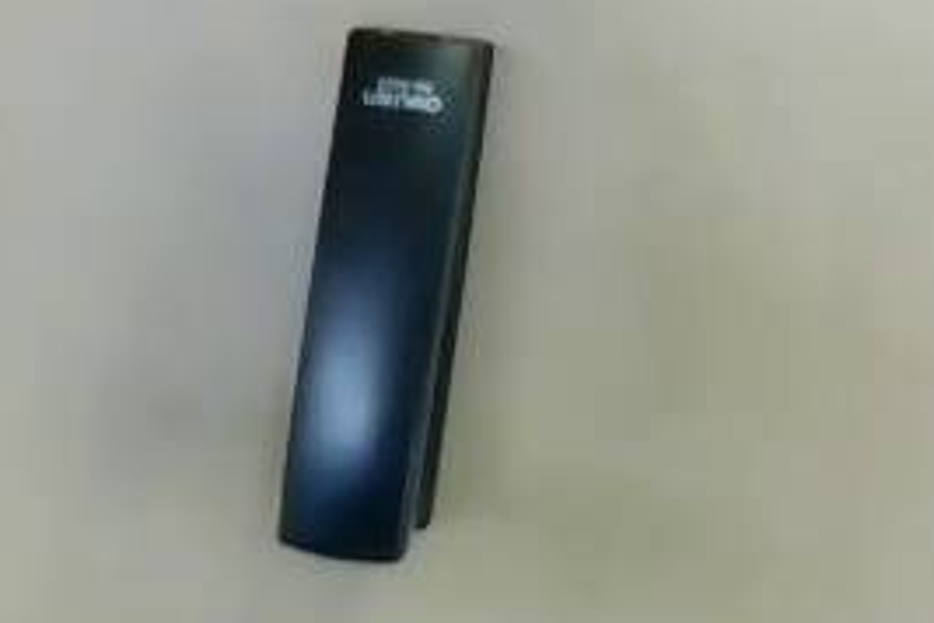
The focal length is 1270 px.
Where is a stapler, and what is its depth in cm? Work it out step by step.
Location: (390, 285)
Edge pixels: (348, 557), (421, 34)
Size in the image = sqrt((421 - 348)^2 + (557 - 34)^2) = 528 px
True size: about 11.0 cm
Depth = focal length * true size / size in the image = 1270 * 11.0 / 528 = 26.5 cm
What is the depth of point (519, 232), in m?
0.30
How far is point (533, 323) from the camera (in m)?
0.30
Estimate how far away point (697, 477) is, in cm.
30.2
